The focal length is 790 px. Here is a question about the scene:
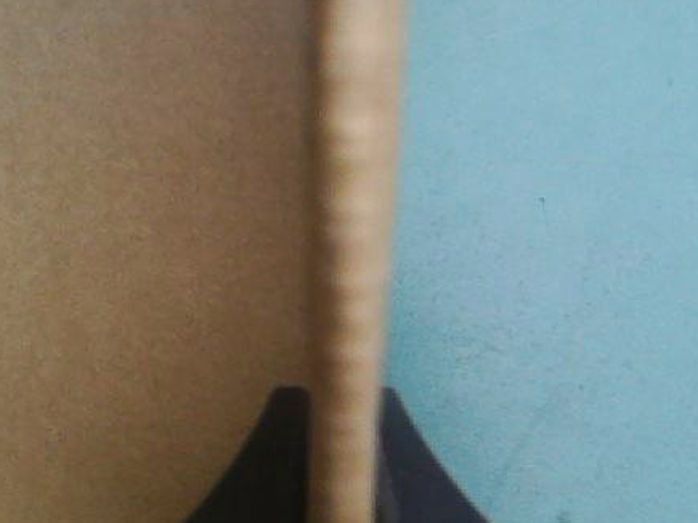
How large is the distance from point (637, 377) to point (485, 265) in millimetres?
84

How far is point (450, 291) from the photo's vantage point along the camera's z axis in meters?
0.378

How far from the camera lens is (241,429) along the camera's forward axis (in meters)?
0.191

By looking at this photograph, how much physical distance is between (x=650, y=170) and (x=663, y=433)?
0.123 m

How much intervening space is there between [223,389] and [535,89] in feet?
0.885

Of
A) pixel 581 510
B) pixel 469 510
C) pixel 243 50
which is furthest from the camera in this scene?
pixel 581 510

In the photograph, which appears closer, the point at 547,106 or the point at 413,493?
the point at 413,493

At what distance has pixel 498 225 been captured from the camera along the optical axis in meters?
0.384

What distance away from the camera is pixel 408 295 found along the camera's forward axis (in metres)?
0.378

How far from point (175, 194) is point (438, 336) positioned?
0.698ft

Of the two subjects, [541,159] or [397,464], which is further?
[541,159]

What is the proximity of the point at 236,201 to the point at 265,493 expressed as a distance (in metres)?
0.105

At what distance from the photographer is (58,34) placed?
0.177m

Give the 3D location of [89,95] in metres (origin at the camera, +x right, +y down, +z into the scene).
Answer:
(-0.060, -0.038, 0.180)

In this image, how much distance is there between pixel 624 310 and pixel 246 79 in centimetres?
25.3

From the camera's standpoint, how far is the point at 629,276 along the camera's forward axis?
14.81 inches

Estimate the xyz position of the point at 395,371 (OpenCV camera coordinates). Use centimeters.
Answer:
(2.2, 5.1, 37.0)

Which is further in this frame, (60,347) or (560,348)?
(560,348)

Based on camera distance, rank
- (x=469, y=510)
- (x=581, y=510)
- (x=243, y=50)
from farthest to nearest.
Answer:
(x=581, y=510)
(x=243, y=50)
(x=469, y=510)

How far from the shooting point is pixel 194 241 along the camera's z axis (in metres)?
0.185

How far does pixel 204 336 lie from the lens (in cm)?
18.9

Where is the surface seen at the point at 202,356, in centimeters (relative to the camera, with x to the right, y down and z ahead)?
(-3.5, 2.3, 19.0)

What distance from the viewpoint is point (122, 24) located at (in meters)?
0.177
